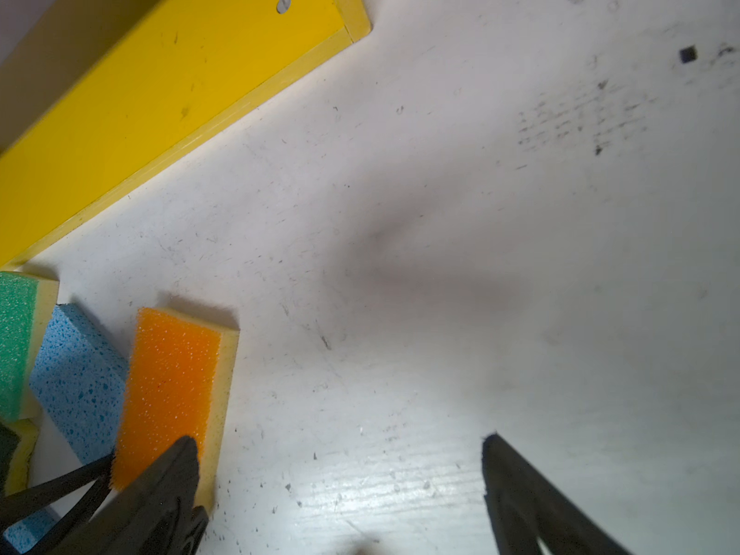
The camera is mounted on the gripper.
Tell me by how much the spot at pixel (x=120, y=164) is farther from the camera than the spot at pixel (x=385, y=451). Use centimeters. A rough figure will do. 6 cm
